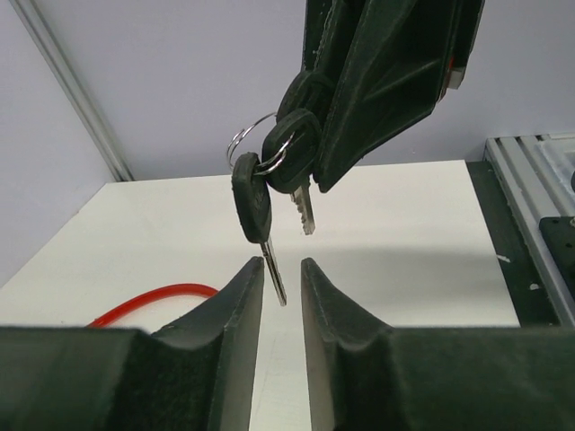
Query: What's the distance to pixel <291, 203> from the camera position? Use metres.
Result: Approximately 0.559m.
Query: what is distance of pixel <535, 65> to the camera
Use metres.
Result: It's roughly 0.504m from the lens.
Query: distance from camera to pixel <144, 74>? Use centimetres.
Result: About 63.1cm from the camera.
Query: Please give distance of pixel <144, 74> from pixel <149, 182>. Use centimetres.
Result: Just about 20.5cm.
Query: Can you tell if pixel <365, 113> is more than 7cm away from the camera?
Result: yes
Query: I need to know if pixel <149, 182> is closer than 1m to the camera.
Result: yes
